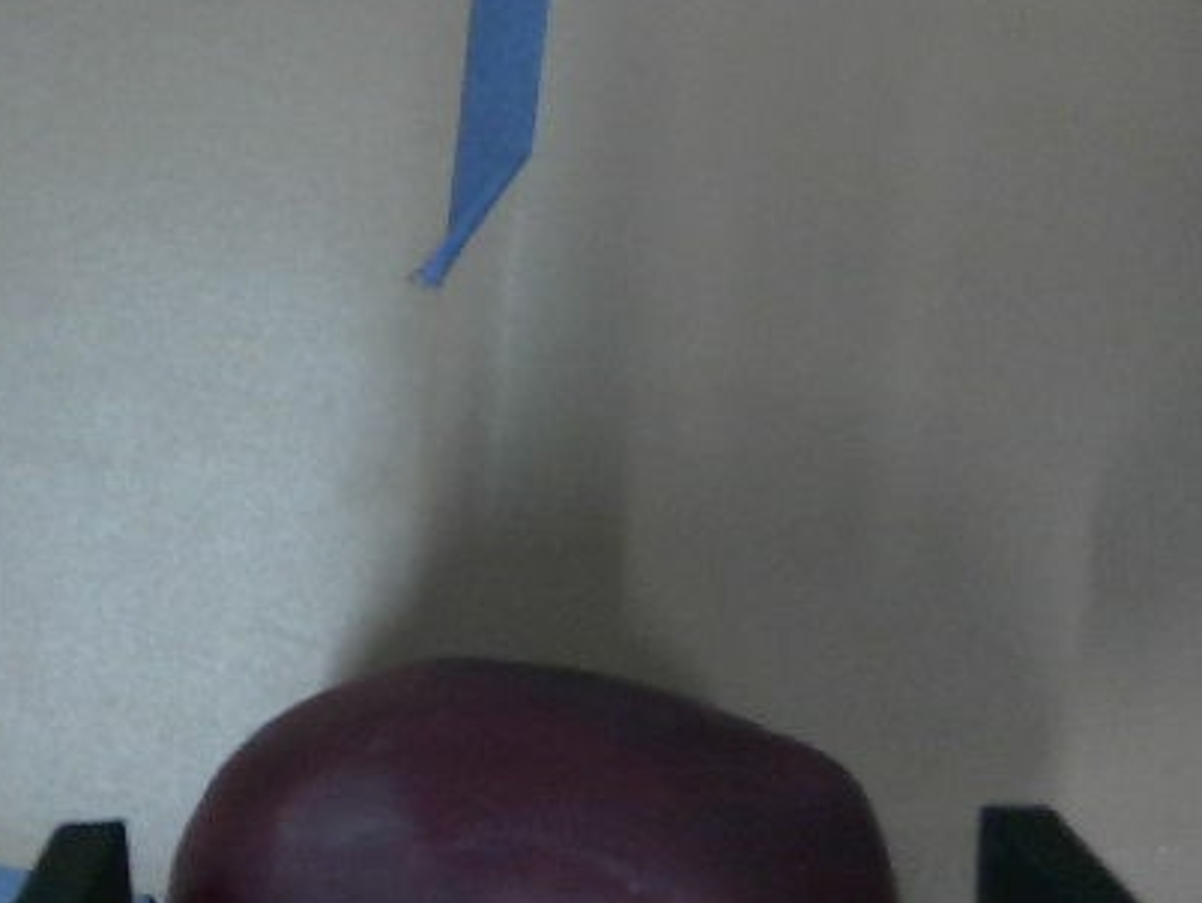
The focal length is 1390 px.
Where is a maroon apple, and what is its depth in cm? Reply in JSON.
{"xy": [458, 859], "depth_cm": 13.9}
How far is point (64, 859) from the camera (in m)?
0.14
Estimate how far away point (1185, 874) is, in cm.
18.0
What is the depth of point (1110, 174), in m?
0.17
